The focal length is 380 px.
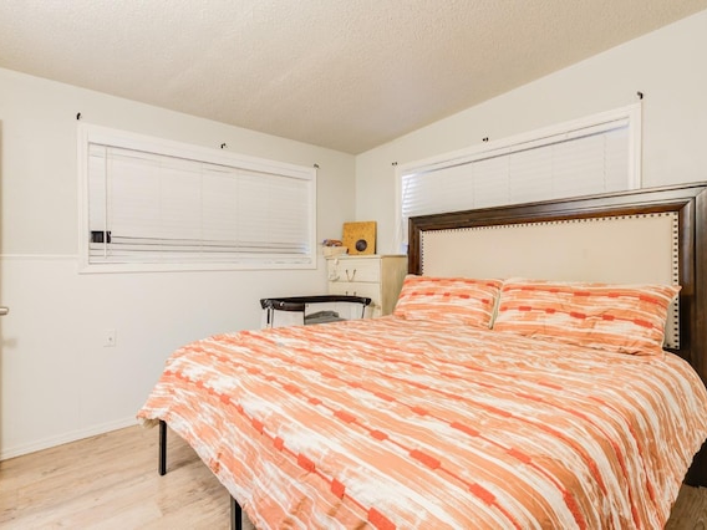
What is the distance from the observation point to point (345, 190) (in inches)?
158

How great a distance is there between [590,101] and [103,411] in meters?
3.76

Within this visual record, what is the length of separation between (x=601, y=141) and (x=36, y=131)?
3517 millimetres

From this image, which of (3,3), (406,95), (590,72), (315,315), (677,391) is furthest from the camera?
(315,315)

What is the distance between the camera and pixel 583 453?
85 centimetres

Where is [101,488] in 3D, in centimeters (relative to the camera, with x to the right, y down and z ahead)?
(-127, 113, 191)

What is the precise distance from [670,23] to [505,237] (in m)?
1.39

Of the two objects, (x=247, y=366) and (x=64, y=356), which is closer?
(x=247, y=366)

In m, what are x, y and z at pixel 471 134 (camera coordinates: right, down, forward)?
(0.92, -1.02, 2.96)

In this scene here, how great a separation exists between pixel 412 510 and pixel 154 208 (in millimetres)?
2901

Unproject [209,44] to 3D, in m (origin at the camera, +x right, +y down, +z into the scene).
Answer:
(-0.79, -1.21, 2.07)

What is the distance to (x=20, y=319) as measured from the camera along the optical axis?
2328mm

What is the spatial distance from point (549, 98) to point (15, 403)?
388 cm

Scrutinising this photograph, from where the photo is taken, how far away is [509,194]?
2.78 meters

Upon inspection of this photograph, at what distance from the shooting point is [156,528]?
63.1 inches

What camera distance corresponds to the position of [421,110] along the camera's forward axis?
2.96m

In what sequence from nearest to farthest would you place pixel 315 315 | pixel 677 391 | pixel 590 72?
pixel 677 391 → pixel 590 72 → pixel 315 315

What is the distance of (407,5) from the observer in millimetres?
1794

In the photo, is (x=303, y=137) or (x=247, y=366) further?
(x=303, y=137)

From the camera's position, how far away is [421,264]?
3.26 m

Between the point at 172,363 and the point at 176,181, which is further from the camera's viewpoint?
the point at 176,181

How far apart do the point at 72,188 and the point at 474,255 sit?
2832 mm

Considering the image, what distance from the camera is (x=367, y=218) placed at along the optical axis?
155 inches
